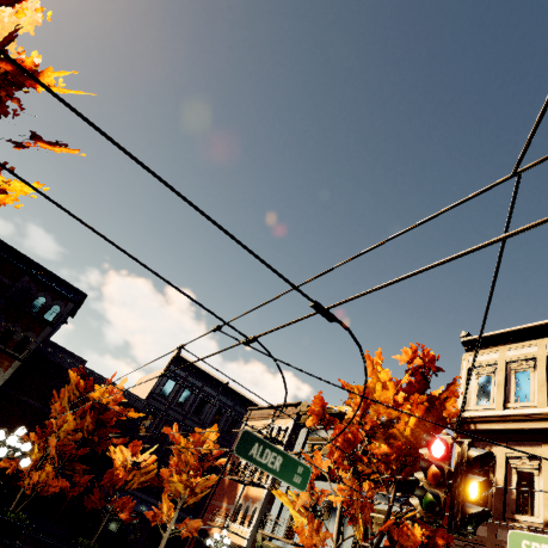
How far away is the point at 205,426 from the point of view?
3241 centimetres

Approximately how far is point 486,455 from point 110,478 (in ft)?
72.2

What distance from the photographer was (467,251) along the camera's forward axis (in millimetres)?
2097

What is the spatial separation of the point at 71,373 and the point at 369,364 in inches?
631

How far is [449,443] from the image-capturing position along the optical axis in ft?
13.6

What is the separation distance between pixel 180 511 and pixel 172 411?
7261 mm

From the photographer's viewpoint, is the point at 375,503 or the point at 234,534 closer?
the point at 375,503

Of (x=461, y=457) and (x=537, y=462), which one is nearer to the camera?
(x=461, y=457)

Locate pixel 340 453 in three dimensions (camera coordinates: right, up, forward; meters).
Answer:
(2.34, -6.08, 12.69)

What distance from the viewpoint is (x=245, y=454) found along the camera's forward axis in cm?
689

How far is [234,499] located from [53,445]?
11912mm

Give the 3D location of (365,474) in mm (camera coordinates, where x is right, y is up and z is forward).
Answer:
(3372, -7215, 13331)

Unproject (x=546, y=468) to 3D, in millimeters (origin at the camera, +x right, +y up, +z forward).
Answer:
(8986, -6415, 11565)

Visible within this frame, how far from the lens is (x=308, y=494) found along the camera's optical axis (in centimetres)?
1217

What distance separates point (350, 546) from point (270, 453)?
1212 cm

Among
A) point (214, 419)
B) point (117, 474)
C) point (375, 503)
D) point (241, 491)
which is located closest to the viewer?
point (375, 503)

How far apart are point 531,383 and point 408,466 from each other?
6.05 m

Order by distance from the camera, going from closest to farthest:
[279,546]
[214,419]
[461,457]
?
[461,457], [279,546], [214,419]

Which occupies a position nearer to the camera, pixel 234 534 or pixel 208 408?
pixel 234 534

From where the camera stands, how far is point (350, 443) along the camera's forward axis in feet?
42.3

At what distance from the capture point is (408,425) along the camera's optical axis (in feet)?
38.0

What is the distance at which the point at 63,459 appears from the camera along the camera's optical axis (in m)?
21.7

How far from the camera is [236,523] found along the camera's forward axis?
2333 centimetres
